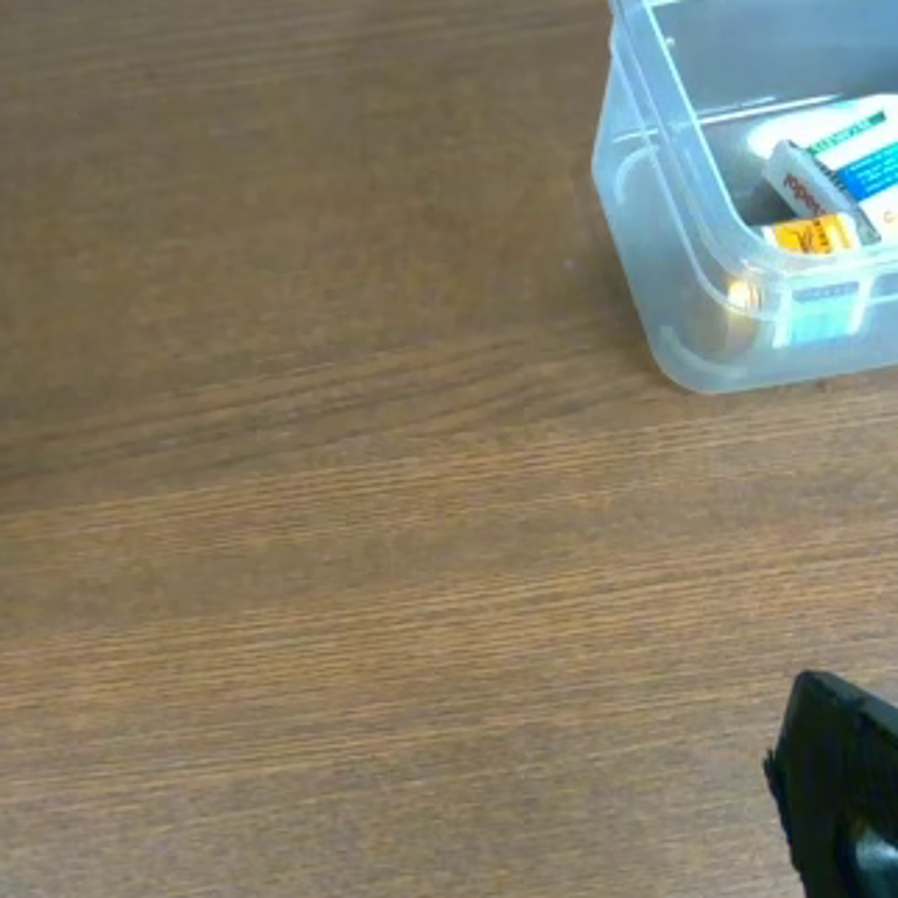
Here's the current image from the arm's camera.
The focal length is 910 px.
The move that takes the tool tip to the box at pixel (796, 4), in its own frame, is 6.1 inches right, 2.4 inches up and 10.6 inches forward.
